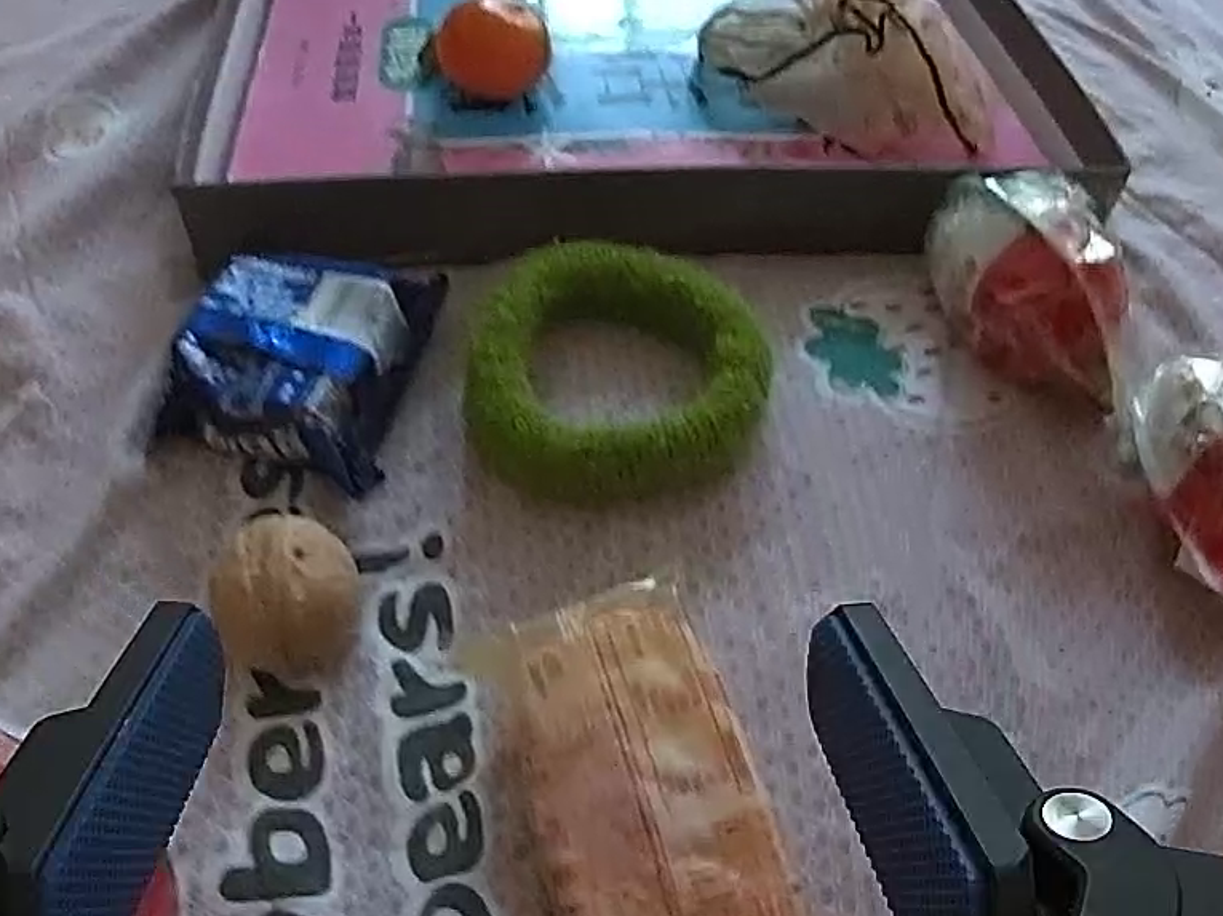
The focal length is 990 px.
If the image is cropped to the columns between its right edge and the orange ball's center, is the blue snack packet seen at (296, 354)'s center inside the crop?
Answer: no
To line the orange ball up horizontally with the blue snack packet seen at (296, 354) in the image, which way should it not slide, left or right?
Answer: right
Zoomed in at the bottom of this image and scrolling up, which of the orange ball or the blue snack packet seen at (296, 354) comes into view first?
Answer: the blue snack packet
